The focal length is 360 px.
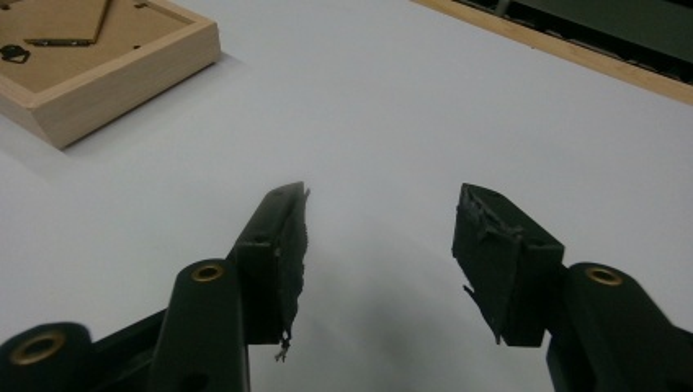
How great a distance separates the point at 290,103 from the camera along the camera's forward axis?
234 millimetres

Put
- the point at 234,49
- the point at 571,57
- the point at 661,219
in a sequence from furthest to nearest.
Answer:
the point at 571,57, the point at 234,49, the point at 661,219

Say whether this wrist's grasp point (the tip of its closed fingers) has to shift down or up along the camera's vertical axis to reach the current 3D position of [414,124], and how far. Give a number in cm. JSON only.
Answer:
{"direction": "up", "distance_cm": 5.3}

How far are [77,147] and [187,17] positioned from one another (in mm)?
109

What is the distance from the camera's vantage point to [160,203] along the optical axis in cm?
17.3

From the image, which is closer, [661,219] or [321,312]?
[321,312]

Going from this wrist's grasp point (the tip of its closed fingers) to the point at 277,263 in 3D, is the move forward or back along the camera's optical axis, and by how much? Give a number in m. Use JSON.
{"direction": "back", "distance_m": 0.041}

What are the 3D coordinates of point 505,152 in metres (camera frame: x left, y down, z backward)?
(-0.103, -0.028, -0.228)

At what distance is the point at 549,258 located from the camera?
6.9 centimetres

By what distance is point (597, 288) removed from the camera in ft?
0.205

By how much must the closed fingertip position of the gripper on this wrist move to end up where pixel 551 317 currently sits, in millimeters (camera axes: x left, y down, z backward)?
(-33, 18, 41)

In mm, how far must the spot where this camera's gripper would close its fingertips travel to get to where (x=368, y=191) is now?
81

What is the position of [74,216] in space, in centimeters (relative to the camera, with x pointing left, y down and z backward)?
(12.5, 1.0, -16.3)

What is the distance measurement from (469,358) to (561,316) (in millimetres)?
87

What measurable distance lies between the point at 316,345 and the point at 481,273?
81mm

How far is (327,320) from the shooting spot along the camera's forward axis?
146 millimetres

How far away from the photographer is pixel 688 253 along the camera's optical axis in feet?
0.628

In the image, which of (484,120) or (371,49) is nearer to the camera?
(484,120)

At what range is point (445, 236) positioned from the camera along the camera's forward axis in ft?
0.591

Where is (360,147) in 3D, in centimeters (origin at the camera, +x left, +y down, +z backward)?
(-0.9, -2.9, -21.5)

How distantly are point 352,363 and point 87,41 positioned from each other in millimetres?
229

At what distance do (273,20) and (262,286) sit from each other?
290 mm

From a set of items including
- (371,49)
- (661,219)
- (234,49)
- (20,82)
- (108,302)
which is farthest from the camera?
(371,49)

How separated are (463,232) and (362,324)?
0.234 ft

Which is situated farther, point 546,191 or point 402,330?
point 546,191

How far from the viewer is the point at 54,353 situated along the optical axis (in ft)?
0.171

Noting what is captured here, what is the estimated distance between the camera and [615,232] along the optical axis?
0.195 metres
